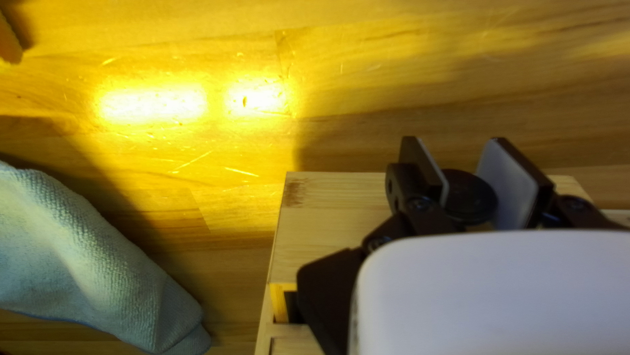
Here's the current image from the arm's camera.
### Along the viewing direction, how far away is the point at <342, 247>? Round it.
Roughly 15 cm from the viewpoint.

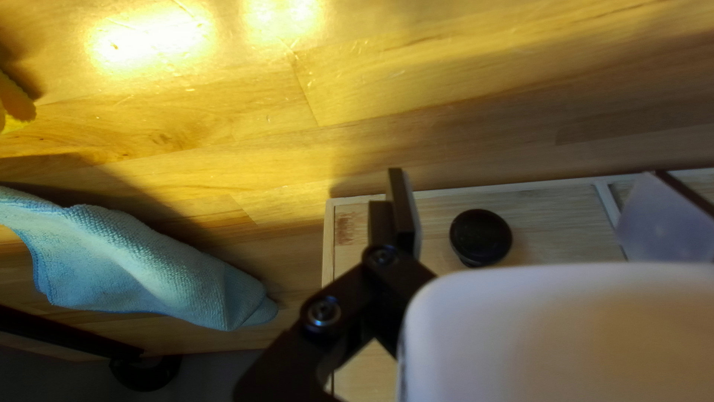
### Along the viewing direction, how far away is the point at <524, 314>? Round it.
Roughly 7 cm from the viewpoint.

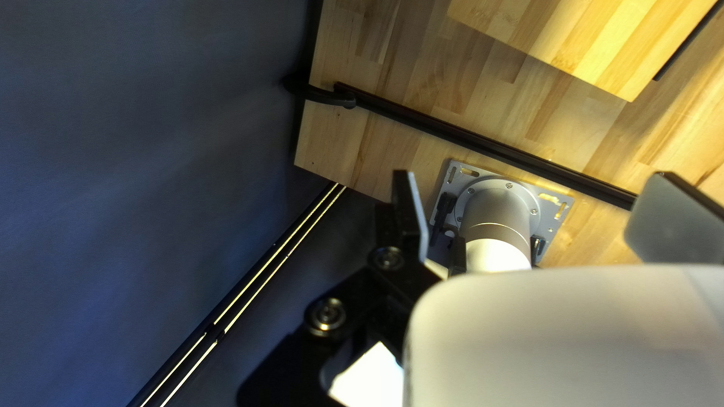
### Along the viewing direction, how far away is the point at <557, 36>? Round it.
Roughly 36 cm from the viewpoint.

